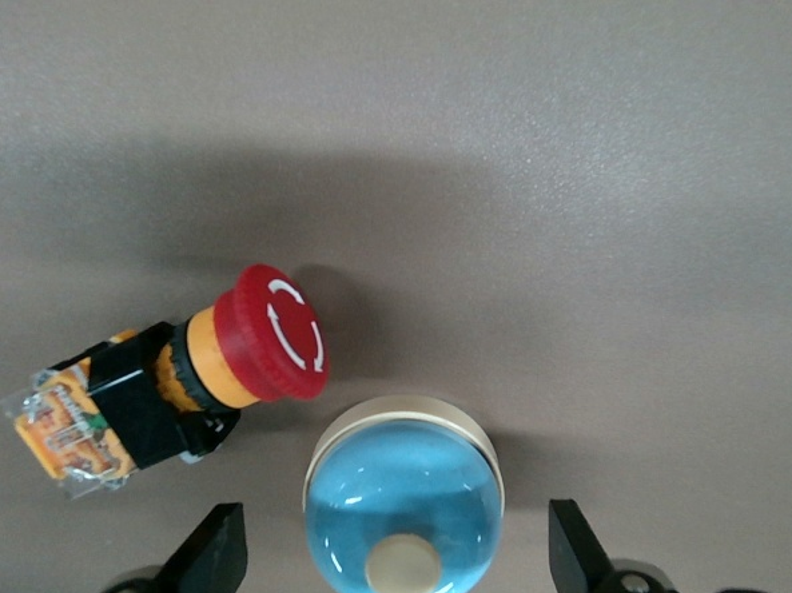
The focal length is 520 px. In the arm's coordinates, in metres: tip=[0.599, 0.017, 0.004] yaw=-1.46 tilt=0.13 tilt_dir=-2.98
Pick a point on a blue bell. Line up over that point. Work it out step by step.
Blue bell: pixel (404, 521)
Going straight down, the gripper lands at: (396, 510)
Gap right in the image ≈ 0.005 m
Gap up in the image ≈ 0.014 m (as if seen from straight overhead; perspective puts the point's pixel below the landing spot)
Image right, in the arm's axes = (cos(yaw), sin(yaw)) = (cos(-1.46), sin(-1.46)) = (0.111, -0.994)
Image up, in the arm's axes = (-sin(yaw), cos(yaw)) = (0.994, 0.111)
Move = gap right * image right + gap up * image up = 0.005 * (0.111, -0.994) + 0.014 * (0.994, 0.111) = (0.014, -0.003) m
Goal = tip + move = (0.599, 0.017) + (0.014, -0.003) = (0.613, 0.014) m
Distance to move = sqrt(0.014^2 + (-0.003)^2) = 0.014 m
Lined up to begin with (within 0.02 m)? 0.014 < 0.02, so yes
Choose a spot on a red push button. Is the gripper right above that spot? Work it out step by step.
Red push button: pixel (275, 335)
Going straight down, the gripper lands at: (396, 510)
Gap right in the image ≈ -0.026 m
Gap up in the image ≈ 0.064 m
Image right, in the arm's axes = (cos(yaw), sin(yaw)) = (cos(-1.46), sin(-1.46)) = (0.111, -0.994)
Image up, in the arm's axes = (-sin(yaw), cos(yaw)) = (0.994, 0.111)
Move = gap right * image right + gap up * image up = -0.026 * (0.111, -0.994) + 0.064 * (0.994, 0.111) = (0.061, 0.033) m
Goal = tip + move = (0.599, 0.017) + (0.061, 0.033) = (0.660, 0.050) m
Distance to move = sqrt(0.061^2 + 0.033^2) = 0.069 m
Lined up (within 0.02 m)? 0.069 >= 0.02, so no
